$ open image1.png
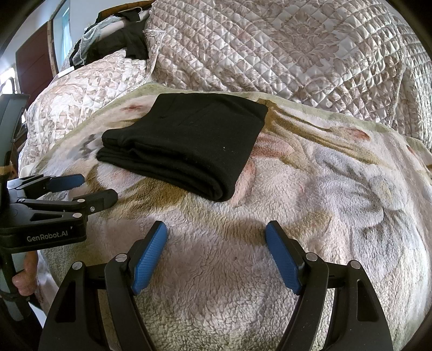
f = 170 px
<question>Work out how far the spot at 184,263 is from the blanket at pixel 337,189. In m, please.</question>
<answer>0.153 m</answer>
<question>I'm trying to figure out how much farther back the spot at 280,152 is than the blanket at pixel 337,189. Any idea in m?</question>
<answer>0.051 m</answer>
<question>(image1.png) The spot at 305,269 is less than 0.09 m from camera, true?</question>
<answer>yep</answer>
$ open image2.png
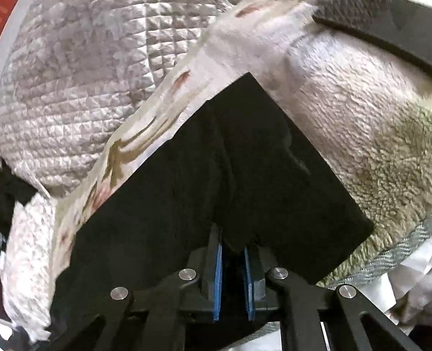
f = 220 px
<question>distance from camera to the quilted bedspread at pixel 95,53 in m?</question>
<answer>0.406 m</answer>
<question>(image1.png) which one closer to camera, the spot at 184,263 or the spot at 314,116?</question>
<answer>the spot at 184,263</answer>
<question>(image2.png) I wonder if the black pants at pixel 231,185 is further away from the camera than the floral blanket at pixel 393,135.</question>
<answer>yep</answer>
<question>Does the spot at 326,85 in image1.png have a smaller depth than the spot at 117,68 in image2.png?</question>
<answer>yep</answer>
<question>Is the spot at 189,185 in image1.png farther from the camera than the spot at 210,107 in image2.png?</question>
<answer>nope</answer>
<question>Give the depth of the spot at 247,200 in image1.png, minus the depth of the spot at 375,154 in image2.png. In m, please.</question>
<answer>0.038 m</answer>
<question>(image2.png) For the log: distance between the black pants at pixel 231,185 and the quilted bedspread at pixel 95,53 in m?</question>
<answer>0.496 m</answer>
